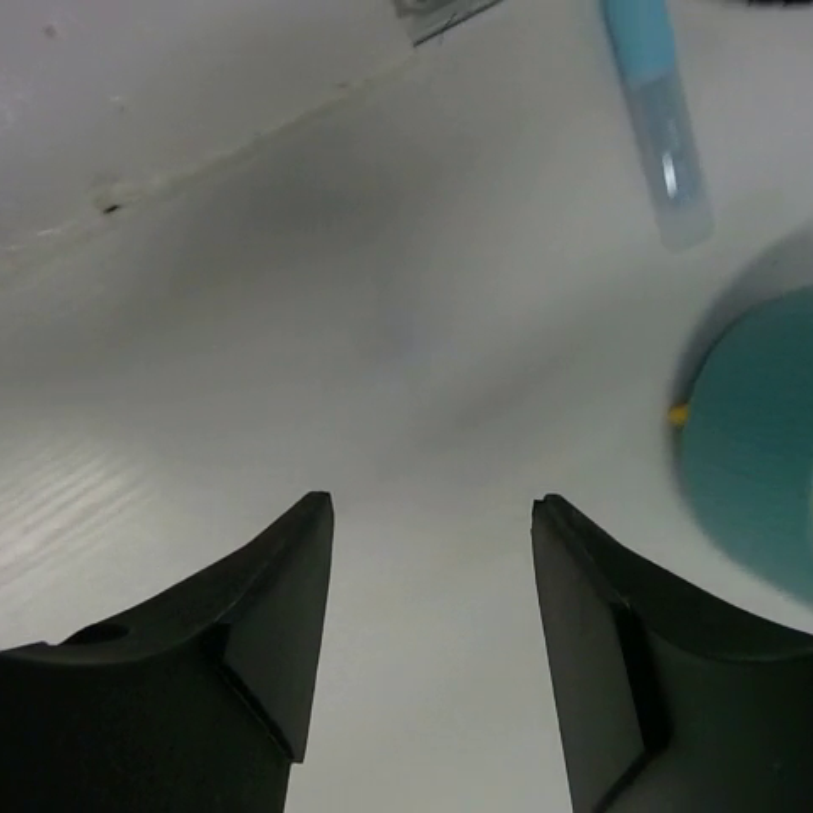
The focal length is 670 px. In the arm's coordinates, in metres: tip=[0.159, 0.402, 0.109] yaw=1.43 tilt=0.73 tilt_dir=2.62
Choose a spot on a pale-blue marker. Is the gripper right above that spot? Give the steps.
Pale-blue marker: pixel (639, 24)
Where the gripper would land: (334, 412)
Offset right in the picture ≈ 0.126 m
Offset up in the picture ≈ 0.152 m
Picture right, in the arm's axes = (cos(yaw), sin(yaw)) = (cos(1.43), sin(1.43)) = (0.140, 0.990)
Picture up, in the arm's axes = (-sin(yaw), cos(yaw)) = (-0.990, 0.140)
Move = offset right × picture right + offset up × picture up = 0.126 × (0.140, 0.990) + 0.152 × (-0.990, 0.140) = (-0.133, 0.146) m
Goal = tip + move = (0.159, 0.402) + (-0.133, 0.146) = (0.026, 0.548) m
Distance to move = √((-0.133)² + 0.146²) = 0.197 m
Lined up (within 0.02 m)? 0.197 ≥ 0.02, so no
